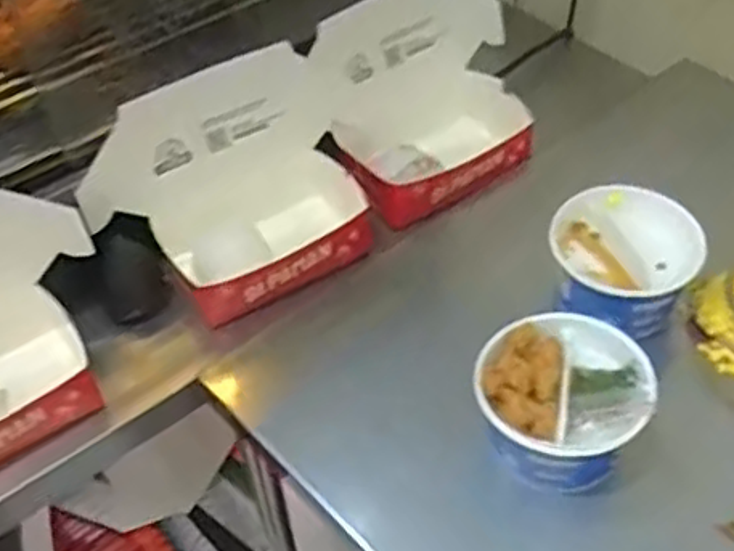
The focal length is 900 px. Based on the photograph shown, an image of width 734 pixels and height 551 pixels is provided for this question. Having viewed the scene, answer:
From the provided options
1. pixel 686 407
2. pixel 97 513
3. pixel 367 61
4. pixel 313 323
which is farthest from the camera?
pixel 97 513

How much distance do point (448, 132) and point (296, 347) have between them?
338 millimetres

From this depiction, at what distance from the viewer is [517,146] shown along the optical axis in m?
0.90

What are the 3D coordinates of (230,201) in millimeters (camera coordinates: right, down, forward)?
(-130, -70, 877)

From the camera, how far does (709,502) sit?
25.41 inches

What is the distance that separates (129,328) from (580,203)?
420 millimetres

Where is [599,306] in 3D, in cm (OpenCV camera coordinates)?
(19.1, 2.5, 73.2)

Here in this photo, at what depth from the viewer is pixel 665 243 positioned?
74.9 cm

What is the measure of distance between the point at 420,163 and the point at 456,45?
0.14 meters

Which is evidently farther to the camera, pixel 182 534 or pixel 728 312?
pixel 182 534

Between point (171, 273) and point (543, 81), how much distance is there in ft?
1.55

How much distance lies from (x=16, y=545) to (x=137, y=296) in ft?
1.67

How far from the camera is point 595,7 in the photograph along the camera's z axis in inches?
51.08

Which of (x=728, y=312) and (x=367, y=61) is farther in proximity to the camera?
(x=367, y=61)

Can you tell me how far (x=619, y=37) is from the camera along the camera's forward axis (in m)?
1.30

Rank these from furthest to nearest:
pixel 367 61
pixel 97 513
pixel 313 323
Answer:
pixel 97 513, pixel 367 61, pixel 313 323

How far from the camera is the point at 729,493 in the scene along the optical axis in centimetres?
64.6

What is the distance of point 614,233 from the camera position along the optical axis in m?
0.77

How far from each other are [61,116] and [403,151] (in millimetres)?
321

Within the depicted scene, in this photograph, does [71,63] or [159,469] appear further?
[159,469]

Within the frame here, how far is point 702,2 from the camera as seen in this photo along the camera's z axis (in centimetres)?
121.1

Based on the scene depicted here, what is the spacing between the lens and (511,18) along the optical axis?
41.32 inches

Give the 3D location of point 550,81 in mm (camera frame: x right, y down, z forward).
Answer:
(208, -221, 1026)
